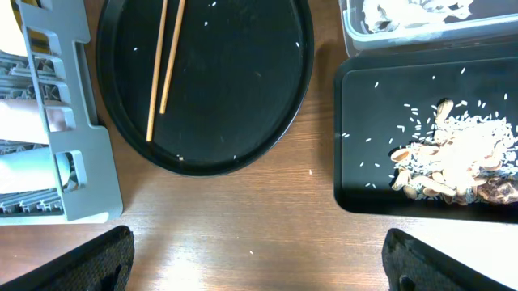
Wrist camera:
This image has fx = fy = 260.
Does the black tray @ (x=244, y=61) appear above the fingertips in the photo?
yes
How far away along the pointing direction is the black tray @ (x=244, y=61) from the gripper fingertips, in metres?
0.327
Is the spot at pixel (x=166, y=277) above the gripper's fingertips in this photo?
no
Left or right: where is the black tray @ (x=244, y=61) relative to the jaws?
left
